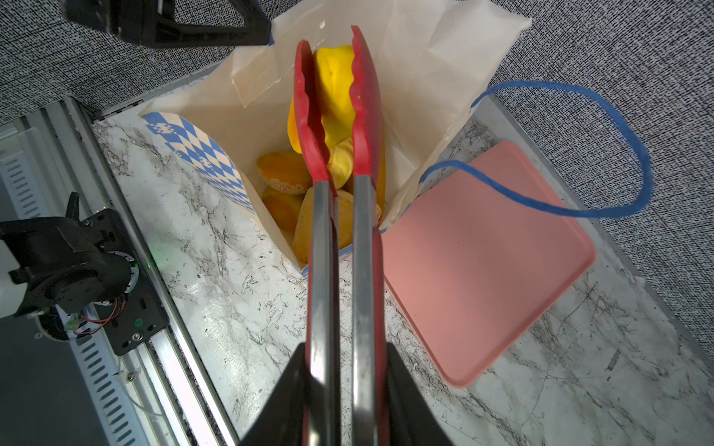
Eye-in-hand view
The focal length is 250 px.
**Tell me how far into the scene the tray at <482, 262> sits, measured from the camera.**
around 0.445 m

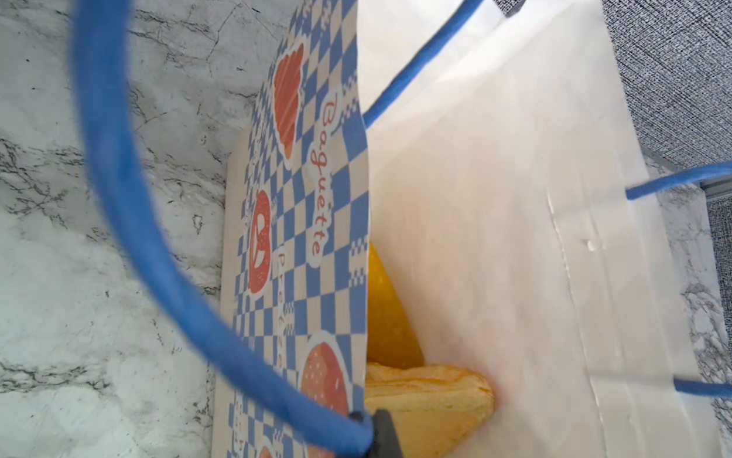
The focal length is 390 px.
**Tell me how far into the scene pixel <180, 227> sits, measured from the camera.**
around 0.330 m

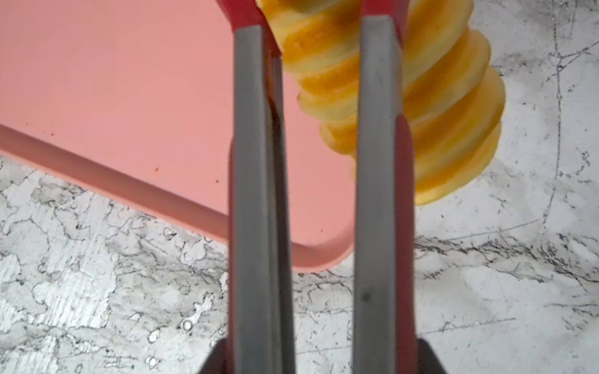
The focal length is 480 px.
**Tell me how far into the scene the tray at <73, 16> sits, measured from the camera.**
around 0.261 m

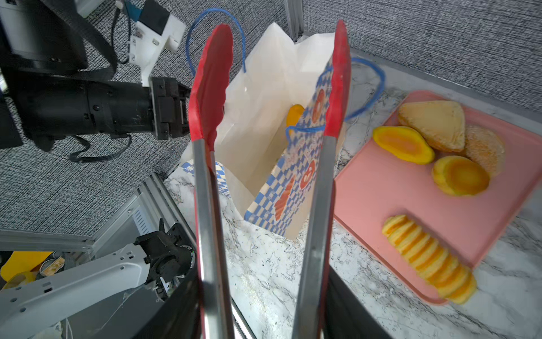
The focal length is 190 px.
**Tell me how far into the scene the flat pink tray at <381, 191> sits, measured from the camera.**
around 0.425 m

